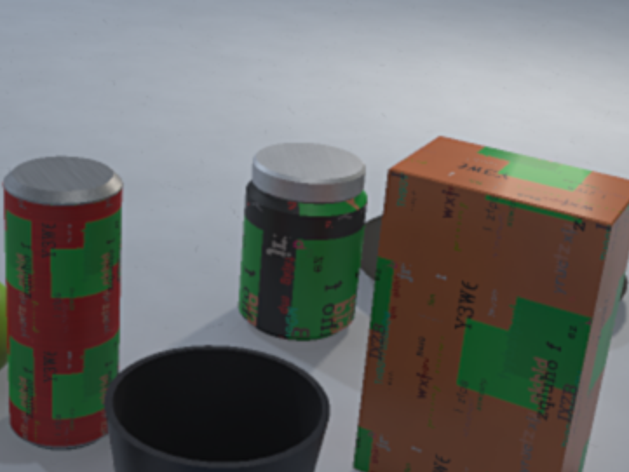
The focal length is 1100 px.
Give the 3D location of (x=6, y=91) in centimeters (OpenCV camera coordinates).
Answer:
(-29.6, -13.9, 105.0)

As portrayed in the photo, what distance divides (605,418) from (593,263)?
0.183 m

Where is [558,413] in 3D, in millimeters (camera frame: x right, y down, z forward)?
(104, 76, 473)

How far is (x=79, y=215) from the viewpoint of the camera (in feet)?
1.568

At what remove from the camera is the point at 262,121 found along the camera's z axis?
3.386 feet

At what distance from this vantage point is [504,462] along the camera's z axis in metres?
0.493

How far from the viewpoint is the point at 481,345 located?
0.480 metres

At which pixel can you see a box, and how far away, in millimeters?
[492,328], 475 millimeters

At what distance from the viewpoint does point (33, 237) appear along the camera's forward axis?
48.0cm

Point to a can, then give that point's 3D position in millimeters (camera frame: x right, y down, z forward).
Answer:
(61, 298), at (-113, 28, 491)

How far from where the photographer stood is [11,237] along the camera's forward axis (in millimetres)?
488

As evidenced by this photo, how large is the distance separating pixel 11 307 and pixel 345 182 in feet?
0.659

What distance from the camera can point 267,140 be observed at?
982 mm

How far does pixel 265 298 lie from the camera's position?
636 millimetres
